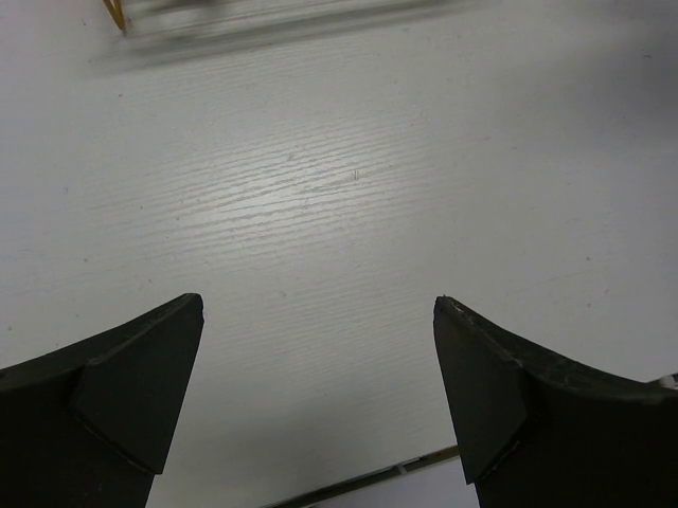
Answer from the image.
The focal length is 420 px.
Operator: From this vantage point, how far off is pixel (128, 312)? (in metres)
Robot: 0.27 metres.
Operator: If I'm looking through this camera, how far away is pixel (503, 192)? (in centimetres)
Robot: 31 centimetres.
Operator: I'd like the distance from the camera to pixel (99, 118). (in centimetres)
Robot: 28 centimetres.
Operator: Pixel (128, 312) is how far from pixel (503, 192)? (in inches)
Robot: 11 inches.
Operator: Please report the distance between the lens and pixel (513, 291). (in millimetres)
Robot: 304 millimetres.
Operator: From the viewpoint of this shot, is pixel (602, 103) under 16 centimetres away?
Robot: No.
